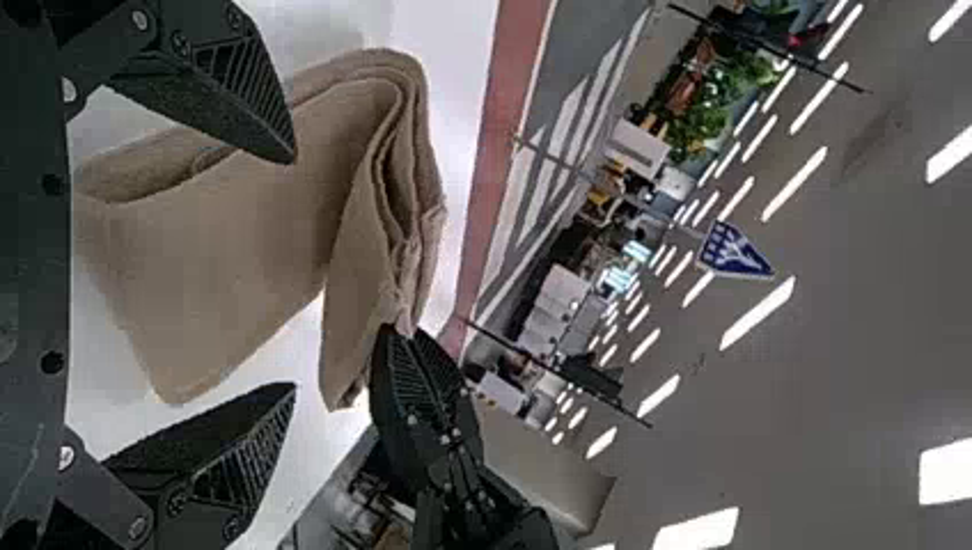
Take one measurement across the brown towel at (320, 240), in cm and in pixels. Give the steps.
Physical size ~ 19.3 cm
Endpoints: (120, 322), (441, 191)
Size in the image = sqrt((441 - 120)**2 + (322 - 191)**2) = 347 px
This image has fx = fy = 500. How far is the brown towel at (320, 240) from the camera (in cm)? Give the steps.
Distance = focal length * physical size / size in the image = 500 * 19.3 / 347 = 27.8 cm
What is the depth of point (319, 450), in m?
0.709
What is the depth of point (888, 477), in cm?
261.1
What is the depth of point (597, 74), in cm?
481.2
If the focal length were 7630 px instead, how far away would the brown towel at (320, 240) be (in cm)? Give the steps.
Distance = focal length * physical size / size in the image = 7630 * 19.3 / 347 = 424.4 cm
